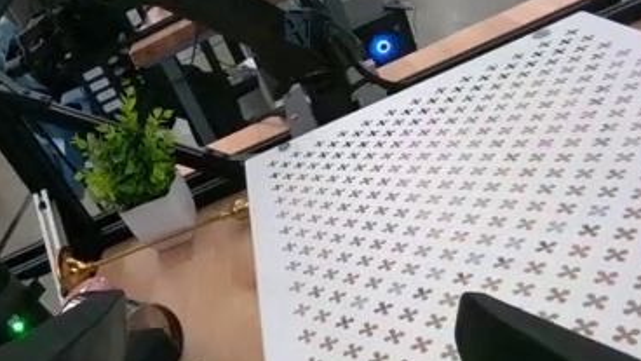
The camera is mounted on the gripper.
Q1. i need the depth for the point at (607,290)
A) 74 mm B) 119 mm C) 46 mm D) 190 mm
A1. D

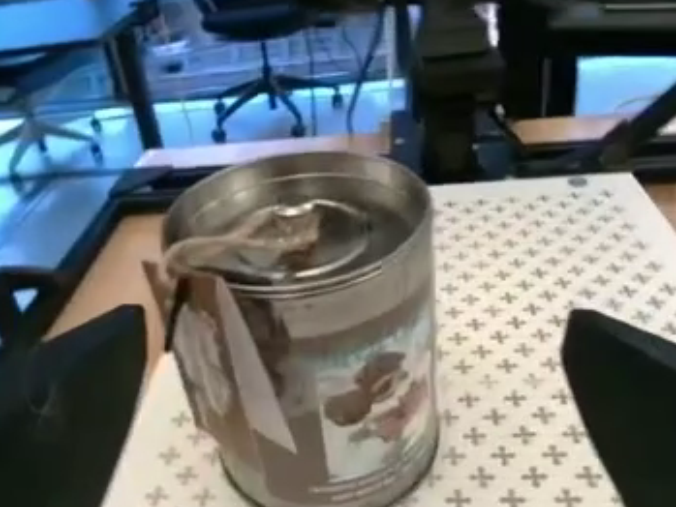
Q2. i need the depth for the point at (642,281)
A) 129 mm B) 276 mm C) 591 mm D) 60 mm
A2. B

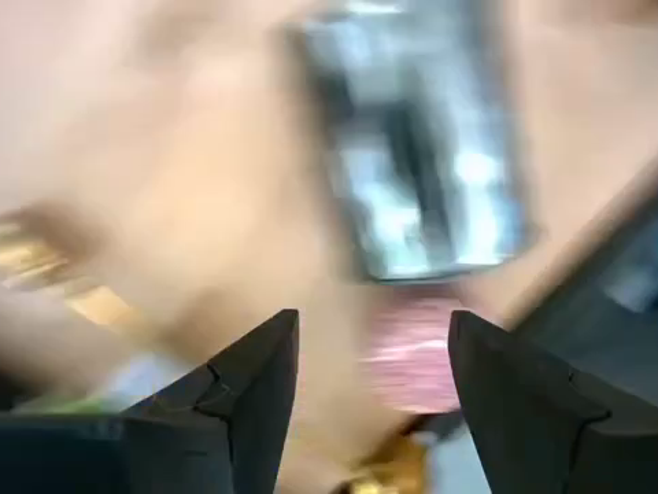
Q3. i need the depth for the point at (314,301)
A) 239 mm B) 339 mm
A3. A

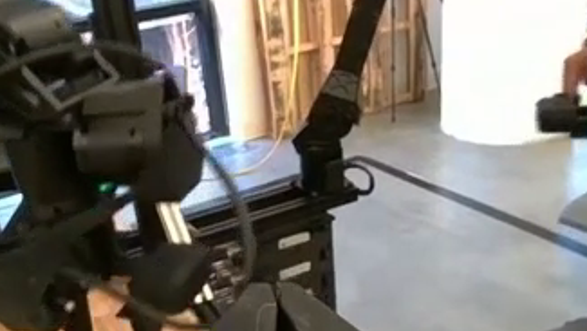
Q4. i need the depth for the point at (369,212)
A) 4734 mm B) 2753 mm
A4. B

